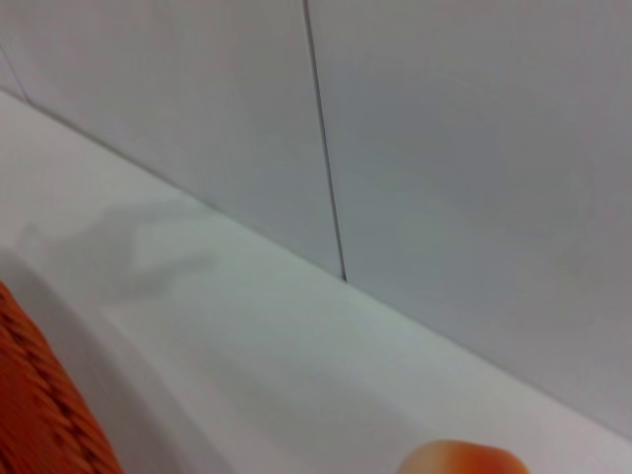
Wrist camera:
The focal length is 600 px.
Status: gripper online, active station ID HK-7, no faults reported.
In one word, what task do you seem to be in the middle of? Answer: Unclear
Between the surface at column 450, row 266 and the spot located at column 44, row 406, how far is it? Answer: 18.7 centimeters
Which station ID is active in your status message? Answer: HK-7
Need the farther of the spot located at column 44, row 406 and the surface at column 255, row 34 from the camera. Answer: the surface at column 255, row 34
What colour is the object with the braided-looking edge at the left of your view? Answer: Orange-red
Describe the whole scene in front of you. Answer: I see a plain white surface meeting a pale grey panelled wall, with a dark vertical seam between the panels. An orange-red object with a braided-looking edge is partly visible at the lower left, and a rounded, pale orange thing pokes into view at the bottom. Soft shadows fall across the white surface.
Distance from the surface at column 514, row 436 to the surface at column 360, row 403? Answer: 7.6 centimeters
